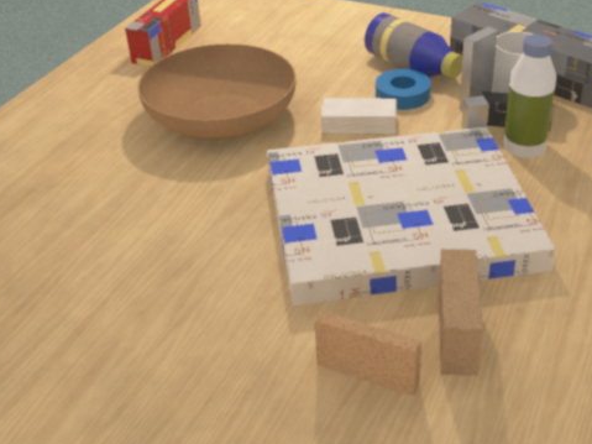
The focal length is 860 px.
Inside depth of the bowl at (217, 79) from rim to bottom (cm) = 4.8
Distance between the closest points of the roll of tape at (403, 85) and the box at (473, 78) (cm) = 4.2
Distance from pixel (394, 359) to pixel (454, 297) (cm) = 7.4
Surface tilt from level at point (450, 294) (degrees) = 1
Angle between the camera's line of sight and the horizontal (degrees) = 38
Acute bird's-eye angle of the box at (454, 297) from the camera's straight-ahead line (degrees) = 9
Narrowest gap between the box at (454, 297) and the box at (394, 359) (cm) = 2.1
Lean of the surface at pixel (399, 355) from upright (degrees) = 0
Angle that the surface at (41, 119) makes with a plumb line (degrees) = 90
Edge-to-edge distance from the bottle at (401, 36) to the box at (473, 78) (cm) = 3.9
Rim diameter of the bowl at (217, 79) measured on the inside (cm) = 17.9
